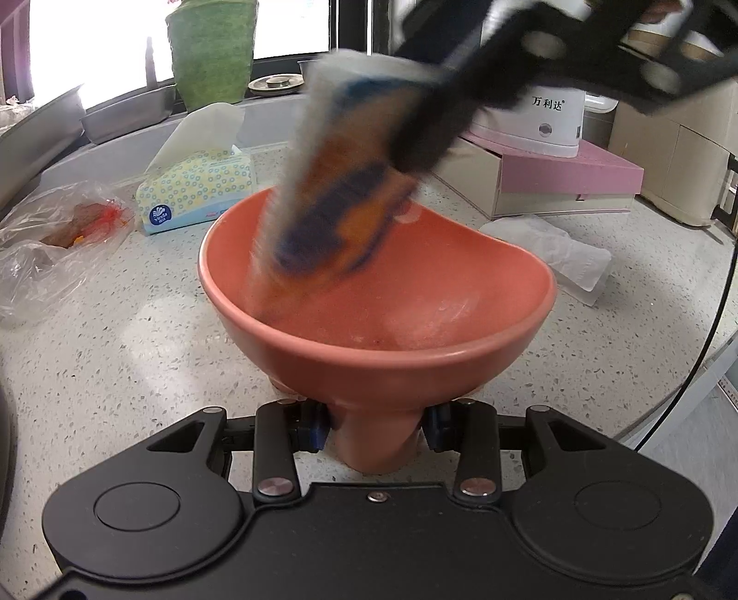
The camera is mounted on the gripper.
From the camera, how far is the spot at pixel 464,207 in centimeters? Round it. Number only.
35
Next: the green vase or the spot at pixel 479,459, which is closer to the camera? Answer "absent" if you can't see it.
spot at pixel 479,459
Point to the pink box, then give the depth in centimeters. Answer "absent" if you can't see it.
567,180, 32 centimeters
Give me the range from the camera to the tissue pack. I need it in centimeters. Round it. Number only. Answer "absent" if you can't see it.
33
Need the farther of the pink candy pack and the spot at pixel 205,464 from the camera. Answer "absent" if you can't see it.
absent
